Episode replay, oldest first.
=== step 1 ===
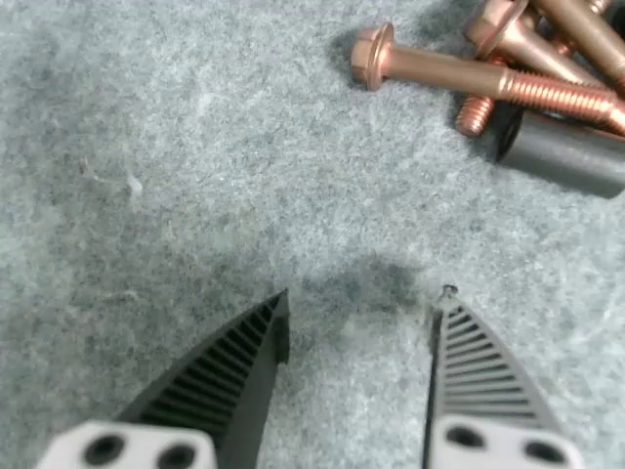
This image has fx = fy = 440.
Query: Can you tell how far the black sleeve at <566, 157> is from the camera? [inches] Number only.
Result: 4.8
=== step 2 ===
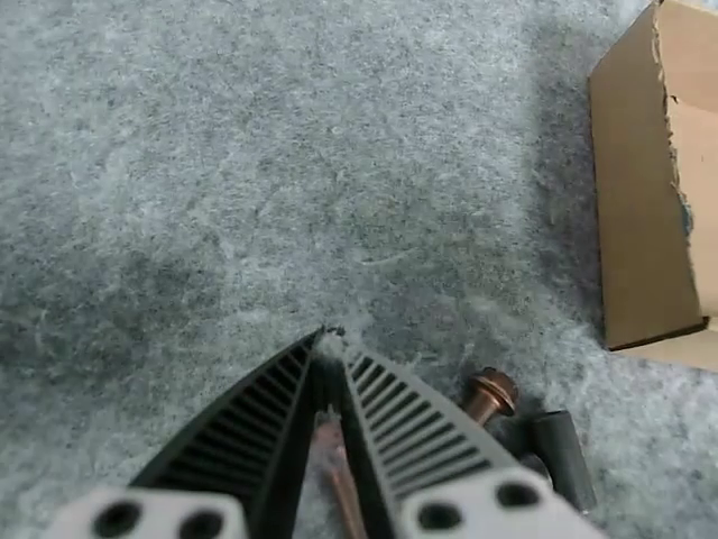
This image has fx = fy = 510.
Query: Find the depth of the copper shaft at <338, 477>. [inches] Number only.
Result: 6.8
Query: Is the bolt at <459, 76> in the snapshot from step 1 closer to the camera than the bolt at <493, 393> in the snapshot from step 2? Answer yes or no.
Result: yes
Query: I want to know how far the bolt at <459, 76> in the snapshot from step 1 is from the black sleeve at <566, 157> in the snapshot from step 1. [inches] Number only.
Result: 1.5
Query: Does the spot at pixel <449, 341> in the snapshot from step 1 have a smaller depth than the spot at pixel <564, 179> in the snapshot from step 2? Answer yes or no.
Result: yes
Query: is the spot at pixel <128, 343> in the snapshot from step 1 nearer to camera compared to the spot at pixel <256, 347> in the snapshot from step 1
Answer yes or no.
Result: no
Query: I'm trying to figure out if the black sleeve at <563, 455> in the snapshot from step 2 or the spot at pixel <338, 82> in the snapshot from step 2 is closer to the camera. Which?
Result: black sleeve at <563, 455> in the snapshot from step 2
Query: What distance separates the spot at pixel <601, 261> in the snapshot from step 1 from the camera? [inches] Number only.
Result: 5.0
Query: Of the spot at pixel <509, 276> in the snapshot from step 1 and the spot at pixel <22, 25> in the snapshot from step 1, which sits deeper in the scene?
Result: spot at pixel <22, 25> in the snapshot from step 1
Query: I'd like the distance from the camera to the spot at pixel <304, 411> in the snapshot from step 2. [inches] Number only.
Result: 4.3
